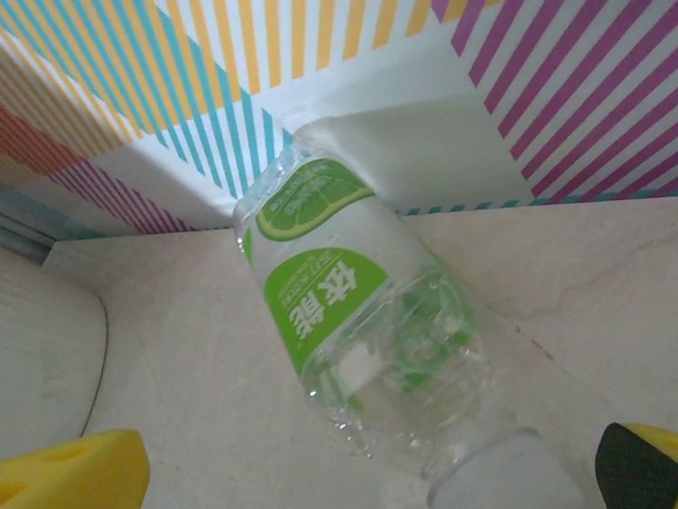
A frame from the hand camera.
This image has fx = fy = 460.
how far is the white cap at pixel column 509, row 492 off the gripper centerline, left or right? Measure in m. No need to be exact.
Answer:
right: 0.03m
